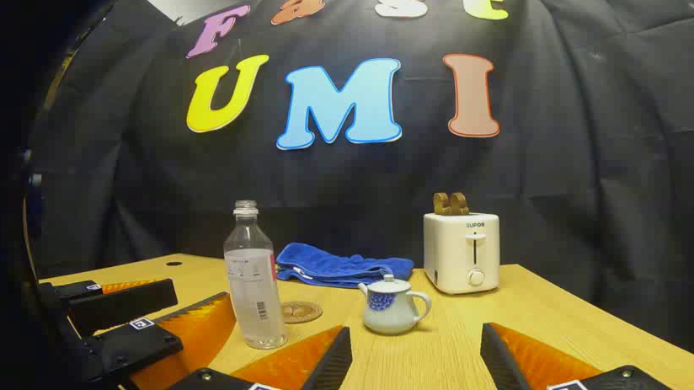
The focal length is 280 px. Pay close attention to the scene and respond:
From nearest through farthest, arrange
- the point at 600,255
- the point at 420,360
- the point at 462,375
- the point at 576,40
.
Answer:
the point at 462,375
the point at 420,360
the point at 600,255
the point at 576,40

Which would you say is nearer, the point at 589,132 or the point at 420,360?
the point at 420,360

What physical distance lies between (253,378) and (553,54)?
42.70 inches

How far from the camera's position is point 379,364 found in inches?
9.79

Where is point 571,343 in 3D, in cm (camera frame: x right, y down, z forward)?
(26.4, 21.0, 19.5)

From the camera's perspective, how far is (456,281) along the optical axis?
436 mm

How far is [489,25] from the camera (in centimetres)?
68.2

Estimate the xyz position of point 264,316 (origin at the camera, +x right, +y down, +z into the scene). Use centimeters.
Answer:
(-11.1, 16.5, 29.5)

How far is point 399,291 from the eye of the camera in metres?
0.333

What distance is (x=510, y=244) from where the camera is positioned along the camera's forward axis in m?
0.622

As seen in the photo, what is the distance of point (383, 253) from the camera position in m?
0.708

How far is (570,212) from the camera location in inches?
21.27

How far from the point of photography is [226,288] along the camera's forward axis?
0.528 meters

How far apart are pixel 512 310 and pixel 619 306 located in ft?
1.286

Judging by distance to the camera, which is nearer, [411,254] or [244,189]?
[411,254]

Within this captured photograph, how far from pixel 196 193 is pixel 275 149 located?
0.331m

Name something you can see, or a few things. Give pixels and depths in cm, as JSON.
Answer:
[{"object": "teapot", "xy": [392, 307], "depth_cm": 33.2}]

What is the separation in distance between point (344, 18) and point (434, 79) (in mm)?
456
